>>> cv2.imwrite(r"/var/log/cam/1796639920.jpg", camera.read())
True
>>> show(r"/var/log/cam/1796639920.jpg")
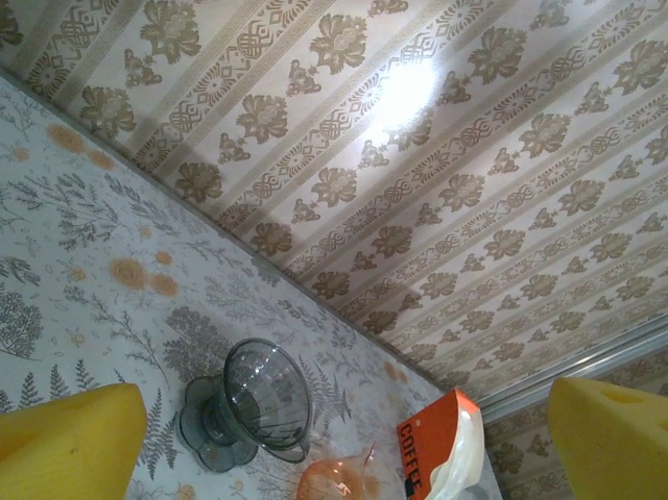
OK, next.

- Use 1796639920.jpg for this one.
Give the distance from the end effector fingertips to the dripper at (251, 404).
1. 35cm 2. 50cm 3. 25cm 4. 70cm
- 1.
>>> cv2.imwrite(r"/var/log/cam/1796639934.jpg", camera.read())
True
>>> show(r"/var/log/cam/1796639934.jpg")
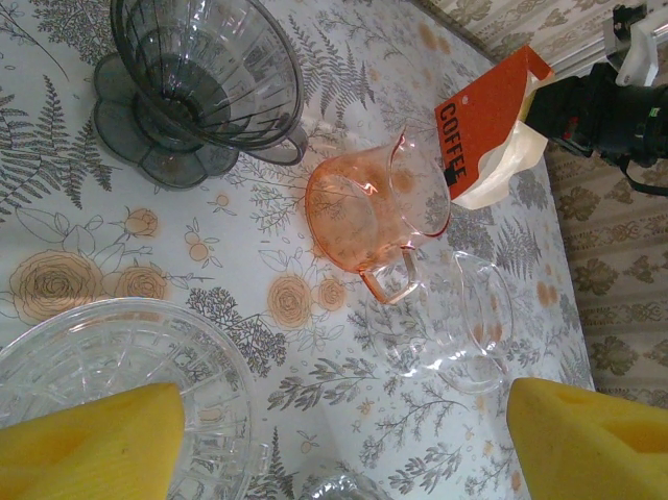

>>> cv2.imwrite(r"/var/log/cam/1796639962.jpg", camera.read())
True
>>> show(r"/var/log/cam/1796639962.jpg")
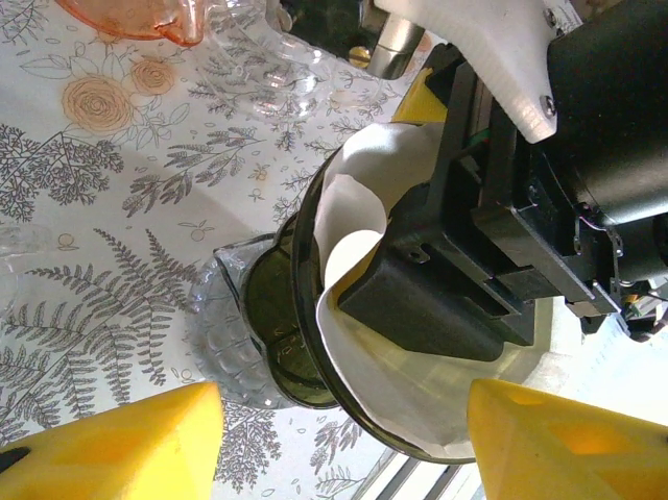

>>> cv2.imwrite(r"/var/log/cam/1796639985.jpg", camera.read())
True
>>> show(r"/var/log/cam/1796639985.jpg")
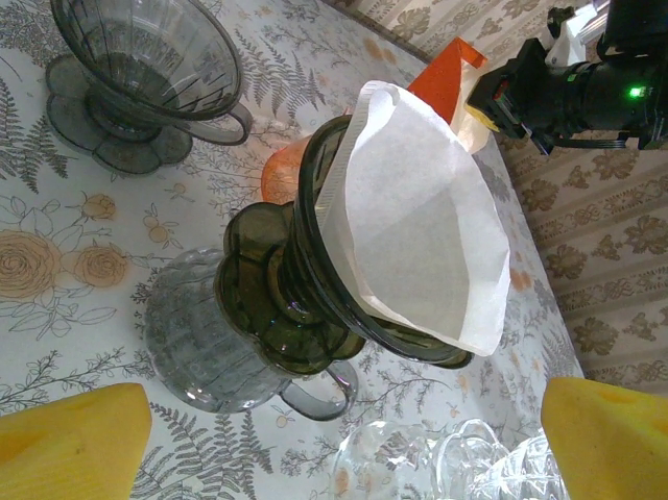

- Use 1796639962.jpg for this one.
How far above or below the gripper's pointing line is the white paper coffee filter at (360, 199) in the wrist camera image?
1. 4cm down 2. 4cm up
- 2.
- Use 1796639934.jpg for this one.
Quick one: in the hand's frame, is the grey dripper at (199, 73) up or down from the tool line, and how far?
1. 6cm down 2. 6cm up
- 2.
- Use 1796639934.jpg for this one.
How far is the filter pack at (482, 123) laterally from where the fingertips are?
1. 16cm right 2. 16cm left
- 1.
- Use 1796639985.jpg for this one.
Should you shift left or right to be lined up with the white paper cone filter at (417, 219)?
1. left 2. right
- 2.
